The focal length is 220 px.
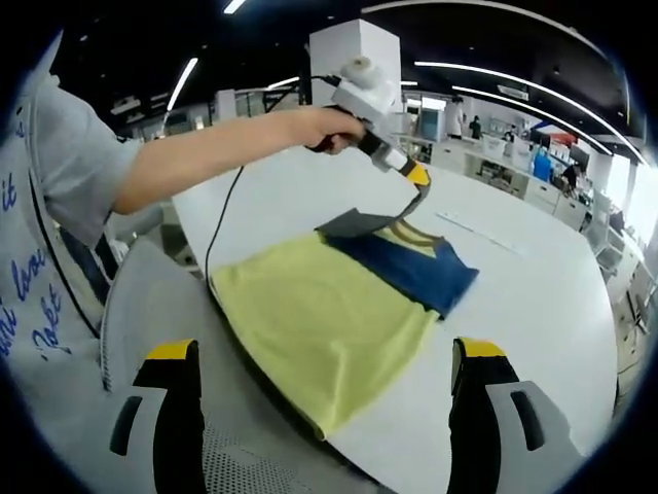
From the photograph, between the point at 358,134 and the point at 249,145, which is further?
the point at 358,134

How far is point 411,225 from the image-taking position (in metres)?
0.516

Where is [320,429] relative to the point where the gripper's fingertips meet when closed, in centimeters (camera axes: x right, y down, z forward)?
(-1.7, 13.4, 4.1)

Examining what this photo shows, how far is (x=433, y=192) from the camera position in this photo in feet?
2.302

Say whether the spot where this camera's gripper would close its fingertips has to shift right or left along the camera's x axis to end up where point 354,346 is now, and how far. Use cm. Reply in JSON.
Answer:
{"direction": "right", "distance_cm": 2.6}

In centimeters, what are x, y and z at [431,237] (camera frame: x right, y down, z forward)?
(24.5, -2.5, 46.2)

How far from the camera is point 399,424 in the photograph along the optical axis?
0.173 meters

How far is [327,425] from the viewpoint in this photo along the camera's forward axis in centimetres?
17.2

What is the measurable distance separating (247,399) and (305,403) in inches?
2.91

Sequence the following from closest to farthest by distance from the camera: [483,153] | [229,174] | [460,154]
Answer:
1. [229,174]
2. [483,153]
3. [460,154]

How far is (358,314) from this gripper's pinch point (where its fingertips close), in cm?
18.7

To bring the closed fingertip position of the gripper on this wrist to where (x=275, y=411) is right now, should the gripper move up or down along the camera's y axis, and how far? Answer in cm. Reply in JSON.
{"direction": "down", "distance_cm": 13.3}

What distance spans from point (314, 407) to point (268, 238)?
0.374 meters

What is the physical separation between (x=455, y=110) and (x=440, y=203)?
4249 millimetres

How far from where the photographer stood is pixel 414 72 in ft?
13.546

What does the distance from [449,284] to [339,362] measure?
234mm

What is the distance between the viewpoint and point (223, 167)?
0.218 meters

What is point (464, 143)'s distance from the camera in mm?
2188

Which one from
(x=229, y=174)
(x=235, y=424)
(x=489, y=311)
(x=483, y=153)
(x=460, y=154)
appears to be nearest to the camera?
(x=235, y=424)

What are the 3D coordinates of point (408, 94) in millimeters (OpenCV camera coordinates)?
(2402, -4445, 4799)

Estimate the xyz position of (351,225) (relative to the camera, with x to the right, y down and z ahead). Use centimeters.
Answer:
(6.1, -5.3, 51.5)

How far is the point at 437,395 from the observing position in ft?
0.637

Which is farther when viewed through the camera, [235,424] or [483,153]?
[483,153]

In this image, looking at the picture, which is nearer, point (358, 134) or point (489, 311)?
point (358, 134)

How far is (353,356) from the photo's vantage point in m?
0.247

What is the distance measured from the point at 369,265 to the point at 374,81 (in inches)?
11.91

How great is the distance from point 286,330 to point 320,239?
228 millimetres
